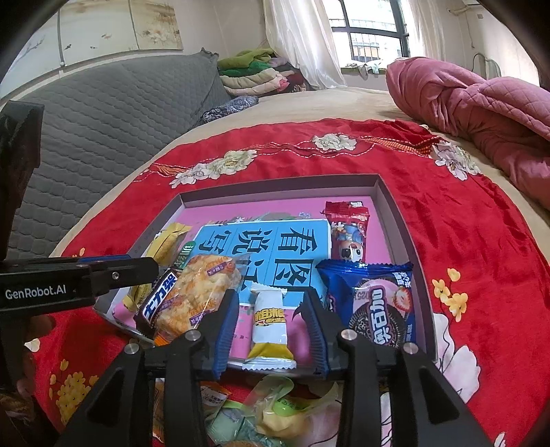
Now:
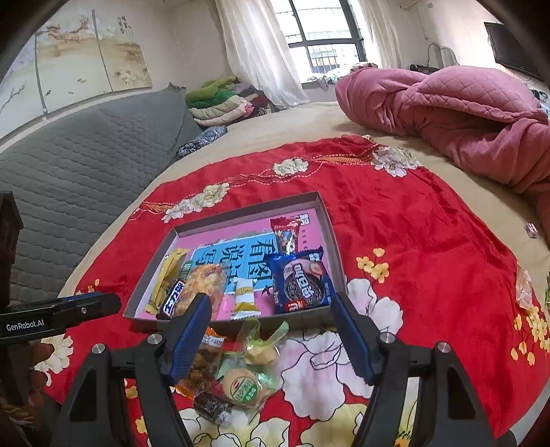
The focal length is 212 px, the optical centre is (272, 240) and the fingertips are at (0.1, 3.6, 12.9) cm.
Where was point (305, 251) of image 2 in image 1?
[385, 266]
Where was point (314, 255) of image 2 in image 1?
[402, 277]
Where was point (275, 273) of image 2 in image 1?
[335, 296]
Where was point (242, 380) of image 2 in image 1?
out of view
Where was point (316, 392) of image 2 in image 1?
out of view
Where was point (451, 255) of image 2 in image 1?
[525, 293]
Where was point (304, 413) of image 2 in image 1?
out of view
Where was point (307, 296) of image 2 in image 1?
[379, 343]
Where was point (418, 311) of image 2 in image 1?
[498, 370]
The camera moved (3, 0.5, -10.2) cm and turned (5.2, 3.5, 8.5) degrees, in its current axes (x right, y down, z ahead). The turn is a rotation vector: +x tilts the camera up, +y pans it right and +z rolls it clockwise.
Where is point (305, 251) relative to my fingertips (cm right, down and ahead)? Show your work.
In image 1: (385, 266)
Lens distortion: too large to triangulate
Estimated depth ≈ 21.8 cm
Right of the camera = (x - centre x) · depth / focal length = (305 - 272) · 21.8 / 212 = 3.4 cm
Down from the camera = (y - centre y) · depth / focal length = (251 - 240) · 21.8 / 212 = 1.1 cm
Offset = (right, down, depth) - fingertips = (3.4, 1.1, 21.8) - (0.1, 3.6, 12.9) = (3.3, -2.5, 8.9) cm
Would the fingertips close on that exact spot? no
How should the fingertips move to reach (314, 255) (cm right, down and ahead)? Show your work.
In image 1: (402, 277)
Lens distortion: too large to triangulate
Estimated depth ≈ 21.0 cm
Right of the camera = (x - centre x) · depth / focal length = (314 - 272) · 21.0 / 212 = 4.2 cm
Down from the camera = (y - centre y) · depth / focal length = (255 - 240) · 21.0 / 212 = 1.5 cm
Offset = (right, down, depth) - fingertips = (4.2, 1.5, 21.0) - (0.1, 3.6, 12.9) = (4.1, -2.1, 8.1) cm
Would the fingertips close on that exact spot? no
